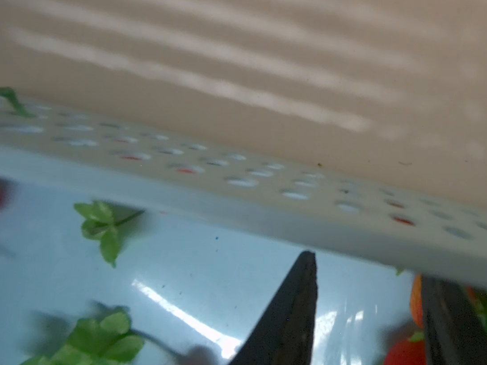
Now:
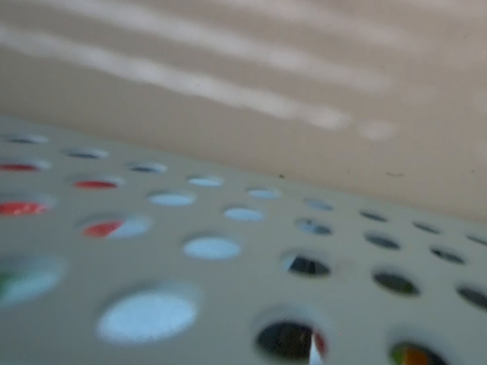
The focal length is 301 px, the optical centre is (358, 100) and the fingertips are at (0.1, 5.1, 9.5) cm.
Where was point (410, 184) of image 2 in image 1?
[418, 173]
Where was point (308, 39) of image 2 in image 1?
[338, 63]
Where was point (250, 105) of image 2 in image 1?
[297, 113]
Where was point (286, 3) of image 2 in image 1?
[322, 37]
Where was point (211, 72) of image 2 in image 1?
[269, 89]
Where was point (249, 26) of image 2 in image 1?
[296, 55]
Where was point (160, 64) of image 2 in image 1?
[234, 84]
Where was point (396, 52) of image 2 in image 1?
[406, 73]
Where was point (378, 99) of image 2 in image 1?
[393, 108]
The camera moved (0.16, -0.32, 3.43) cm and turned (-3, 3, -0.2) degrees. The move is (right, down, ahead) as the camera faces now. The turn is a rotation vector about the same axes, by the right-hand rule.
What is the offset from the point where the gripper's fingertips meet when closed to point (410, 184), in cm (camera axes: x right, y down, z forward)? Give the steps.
In image 1: (418, 173)
Lens distortion: small
Corrected for the turn = (418, 173) rotated by (3, -3, 0.2) degrees = (401, 156)
Disparity in y = 156 - 184 = -28 px
Pixels from centre = 156 - 100 = 56 px
Depth = (focal length × move down - pixels from centre × move ahead) / disparity = (301 × (-0.32) - 56 × 3.43) / (-28) = (-96.32 - 192.08) / (-28) = -288.4 / (-28) = 10.3 cm
Right of the camera ≈ 1.8 cm
Down from the camera ≈ 2.7 cm
From the fingertips = (right, down, depth) - fingertips = (1.8, 2.7, 10.3) - (0.1, 5.1, 9.5) = (1.7, -2.4, 0.8) cm
Between the fingers? no
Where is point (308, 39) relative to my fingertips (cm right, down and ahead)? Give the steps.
In image 1: (338, 63)
Lens distortion: small, but non-square pixels can throw off triangulation
Estimated depth ≈ 10.3 cm
Right of the camera ≈ -1.7 cm
Down from the camera ≈ -1.9 cm
From the fingertips = (right, down, depth) - fingertips = (-1.7, -1.9, 10.3) - (0.1, 5.1, 9.5) = (-1.8, -7.0, 0.8) cm
Between the fingers? no
